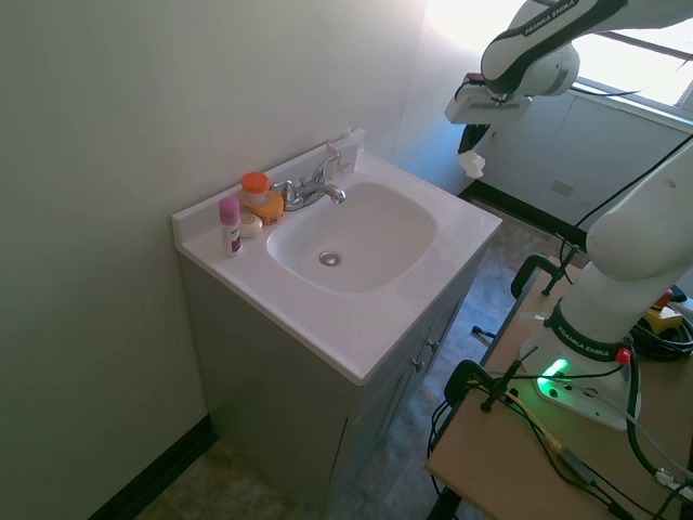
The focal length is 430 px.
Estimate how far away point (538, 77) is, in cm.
74.1
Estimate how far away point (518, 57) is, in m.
0.701
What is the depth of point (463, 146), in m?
1.024
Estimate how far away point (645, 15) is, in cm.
57.6
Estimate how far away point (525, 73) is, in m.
0.723
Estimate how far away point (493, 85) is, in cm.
75.7
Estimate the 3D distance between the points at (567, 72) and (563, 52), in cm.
3.4
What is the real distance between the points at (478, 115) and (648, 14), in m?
0.381
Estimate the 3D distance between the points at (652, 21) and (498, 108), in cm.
36.5
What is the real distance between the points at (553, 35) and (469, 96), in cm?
24.8
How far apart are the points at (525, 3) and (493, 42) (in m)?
0.123
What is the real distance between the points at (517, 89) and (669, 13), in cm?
23.2
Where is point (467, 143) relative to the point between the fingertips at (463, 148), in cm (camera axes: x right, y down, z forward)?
0.0, -0.5, -2.9
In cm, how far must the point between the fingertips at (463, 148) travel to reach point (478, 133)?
5.5
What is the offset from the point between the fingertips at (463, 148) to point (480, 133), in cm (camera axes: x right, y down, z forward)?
2.6, -2.4, -4.3
